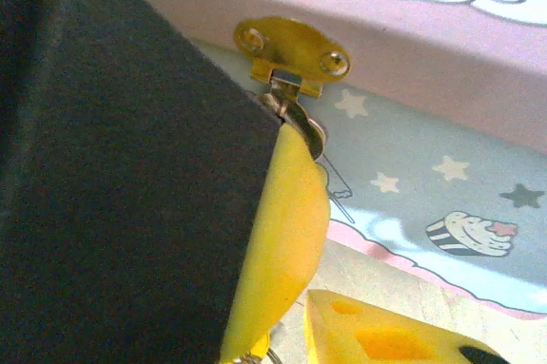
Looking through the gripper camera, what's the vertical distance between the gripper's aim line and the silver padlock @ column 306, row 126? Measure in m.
0.044 up

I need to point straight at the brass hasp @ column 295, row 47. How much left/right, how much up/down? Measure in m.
0.009 to the right and 0.062 up

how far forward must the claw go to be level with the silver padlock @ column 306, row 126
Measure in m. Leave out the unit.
0.010

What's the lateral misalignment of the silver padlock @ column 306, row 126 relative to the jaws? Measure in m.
0.014 to the right

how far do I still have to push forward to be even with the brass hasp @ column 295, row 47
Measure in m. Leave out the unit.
0.006

